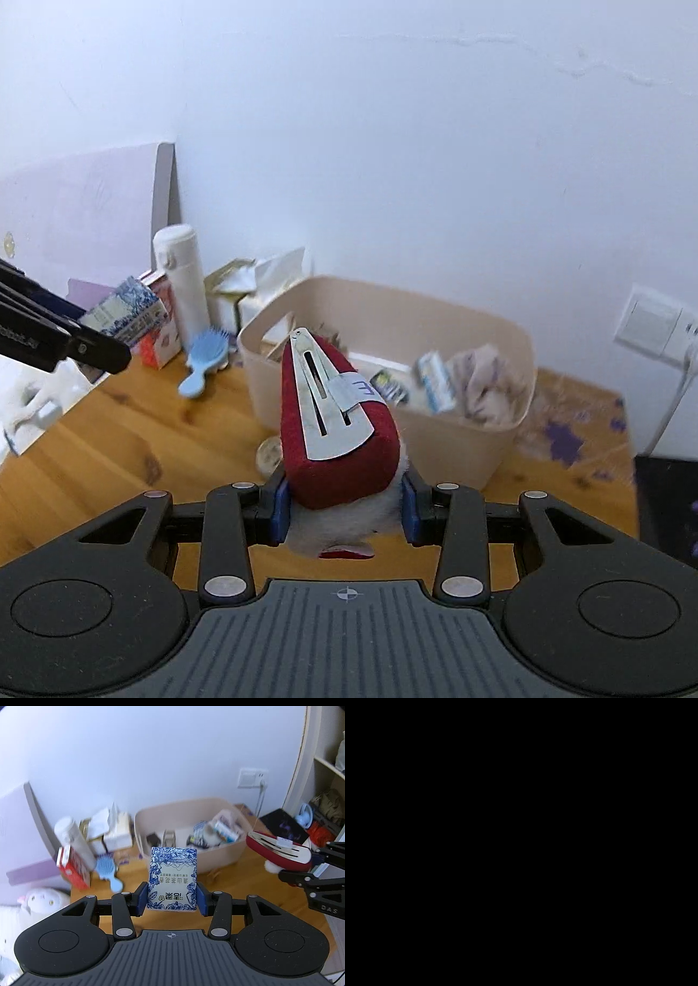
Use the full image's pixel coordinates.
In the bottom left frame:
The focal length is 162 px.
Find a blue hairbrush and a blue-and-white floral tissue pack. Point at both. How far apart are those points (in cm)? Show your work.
Blue hairbrush: pixel (107, 872), depth ≈ 43.1 cm
Blue-and-white floral tissue pack: pixel (172, 876), depth ≈ 13.0 cm
Gap across the image ≈ 19.3 cm
Depth gap = 43.1 - 13.0 = 30.1 cm
Straight-line distance = √(gap across the image² + depth gap²) = √(19.3² + 30.1²) = 35.8 cm
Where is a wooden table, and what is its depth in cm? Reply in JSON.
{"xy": [248, 882], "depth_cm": 40.9}
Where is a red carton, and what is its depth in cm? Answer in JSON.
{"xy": [73, 869], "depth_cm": 35.2}
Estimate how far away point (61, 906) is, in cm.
44.2
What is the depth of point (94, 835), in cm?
46.8
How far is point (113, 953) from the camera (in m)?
0.047
